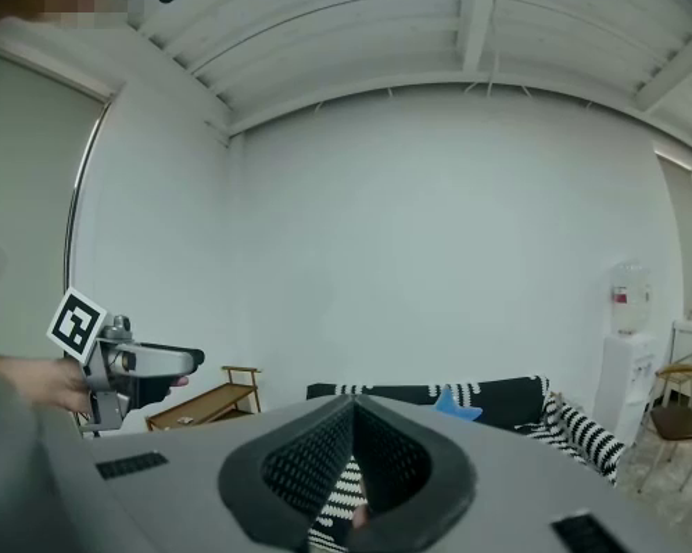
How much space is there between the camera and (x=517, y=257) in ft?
3.587

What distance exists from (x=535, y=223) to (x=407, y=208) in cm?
86.0

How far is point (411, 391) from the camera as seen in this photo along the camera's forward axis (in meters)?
1.148

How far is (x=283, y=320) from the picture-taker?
1.447 metres

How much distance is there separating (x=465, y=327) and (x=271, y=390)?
1.437 m

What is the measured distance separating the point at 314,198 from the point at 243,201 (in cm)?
63.5

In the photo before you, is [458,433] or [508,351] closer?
[458,433]

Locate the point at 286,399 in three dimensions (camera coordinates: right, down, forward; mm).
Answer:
(-452, 907, 1402)

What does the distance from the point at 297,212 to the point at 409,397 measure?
1.432 metres

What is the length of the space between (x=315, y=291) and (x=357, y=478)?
1086 mm

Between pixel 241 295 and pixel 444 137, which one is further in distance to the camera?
pixel 241 295

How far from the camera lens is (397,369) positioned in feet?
4.009

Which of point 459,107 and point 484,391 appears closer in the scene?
point 484,391

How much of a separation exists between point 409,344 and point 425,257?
542 millimetres

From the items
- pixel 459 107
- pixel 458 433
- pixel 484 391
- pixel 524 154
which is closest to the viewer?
pixel 458 433

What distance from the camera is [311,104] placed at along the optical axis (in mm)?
1473

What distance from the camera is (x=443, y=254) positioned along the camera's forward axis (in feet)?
3.992

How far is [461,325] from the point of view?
1.151 meters

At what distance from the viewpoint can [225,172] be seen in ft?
5.368

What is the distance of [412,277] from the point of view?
4.106 feet

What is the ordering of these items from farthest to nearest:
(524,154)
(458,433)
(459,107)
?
1. (459,107)
2. (524,154)
3. (458,433)

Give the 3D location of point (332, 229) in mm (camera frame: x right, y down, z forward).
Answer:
(-93, -314, 1407)

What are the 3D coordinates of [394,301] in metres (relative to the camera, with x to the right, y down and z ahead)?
(0.295, 0.150, 1.266)
